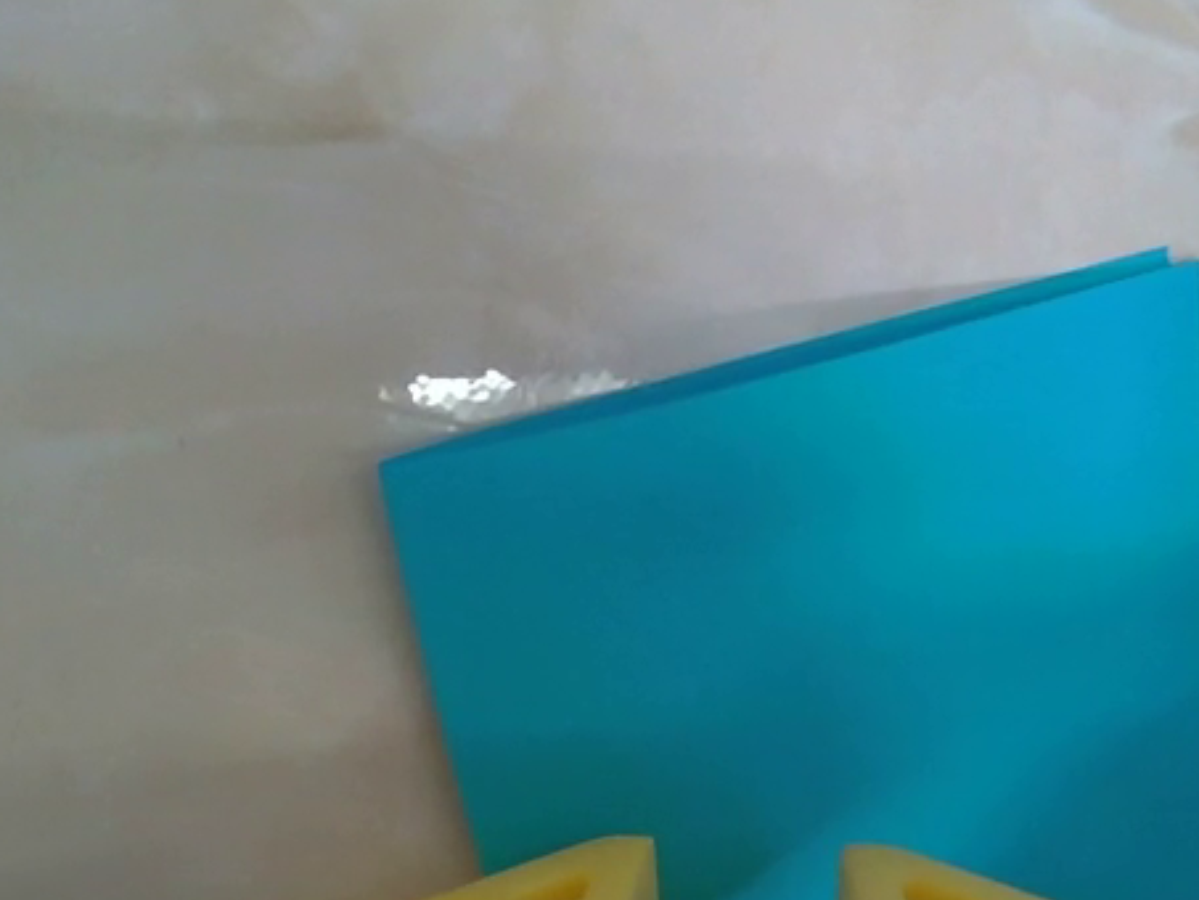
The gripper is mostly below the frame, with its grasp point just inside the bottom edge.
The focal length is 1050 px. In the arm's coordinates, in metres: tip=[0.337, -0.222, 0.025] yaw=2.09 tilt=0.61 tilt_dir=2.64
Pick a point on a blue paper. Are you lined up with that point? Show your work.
Blue paper: at (763, 612)
Going straight down, the gripper lands at: (708, 852)
Gap right in the picture ≈ 0.005 m
Gap up in the picture ≈ 0.023 m
Picture right, in the arm's axes = (cos(yaw), sin(yaw)) = (cos(2.09), sin(2.09)) = (-0.496, 0.868)
Picture up, in the arm's axes = (-sin(yaw), cos(yaw)) = (-0.868, -0.496)
Move = gap right * picture right + gap up * picture up = 0.005 * (-0.496, 0.868) + 0.023 * (-0.868, -0.496) = (-0.022, -0.007) m
Goal = tip + move = (0.337, -0.222) + (-0.022, -0.007) = (0.315, -0.229) m
Length of the move = sqrt((-0.022)^2 + (-0.007)^2) = 0.023 m
Lined up (within 0.02 m)? 0.023 >= 0.02, so no
